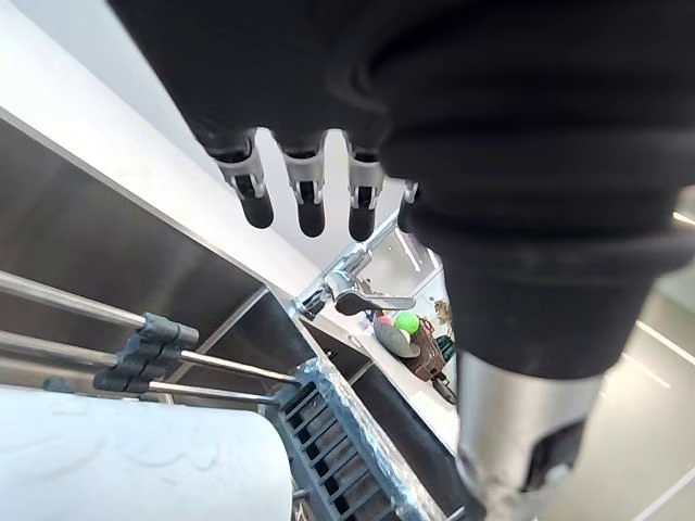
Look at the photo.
How far from the camera would you say pixel column 290, row 151 is? Measure in millimetres. Leave out the unit. 133
How far from the camera would you say pixel column 528, row 335 is? Measure in millimetres. Leave out the unit. 61
How far from the camera would you say pixel column 280, row 299 is? Measure in millimetres. Leave out the unit. 442
How far from the camera would you say pixel column 477, row 465 is? Measure in millimetres. Leave out the unit. 79
How far from the camera would you say pixel column 238, row 53 is? Measure in millimetres. Leave out the unit. 61
How far from the camera would you say pixel column 379, row 130 is? Measure in millimetres. Leave out the unit. 69
Calculate the distance from pixel column 290, row 151 to pixel column 238, row 53. Measure in millimetres. Leave out the unit. 73
